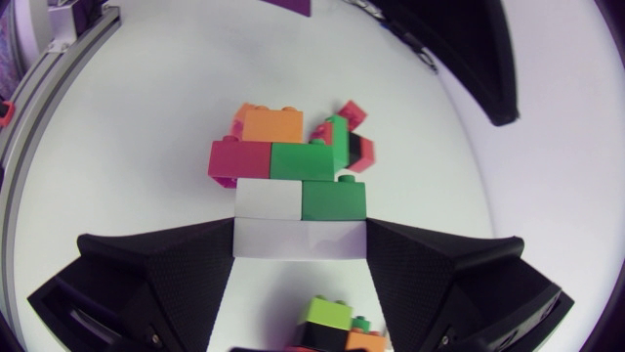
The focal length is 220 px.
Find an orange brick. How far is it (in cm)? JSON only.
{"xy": [270, 125], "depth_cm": 12.0}
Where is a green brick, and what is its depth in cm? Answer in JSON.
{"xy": [333, 199], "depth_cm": 11.3}
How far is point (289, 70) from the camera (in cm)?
30.4
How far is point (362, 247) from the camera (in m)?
0.108
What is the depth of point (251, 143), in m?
0.117
